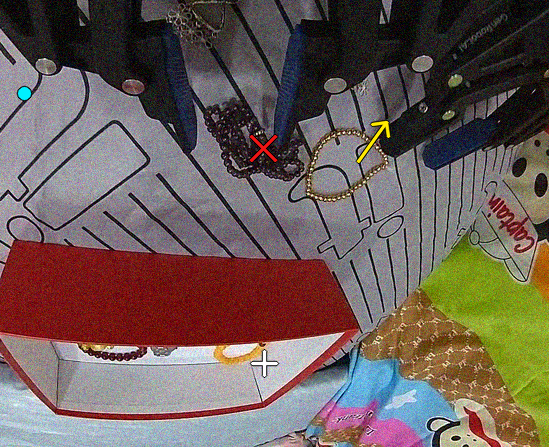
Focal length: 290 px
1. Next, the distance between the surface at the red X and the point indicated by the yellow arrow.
3.3 inches
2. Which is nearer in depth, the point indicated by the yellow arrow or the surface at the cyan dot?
the surface at the cyan dot
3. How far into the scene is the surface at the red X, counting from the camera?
5.7 inches
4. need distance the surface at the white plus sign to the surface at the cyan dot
12.5 inches
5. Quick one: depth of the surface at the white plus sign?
11.8 inches
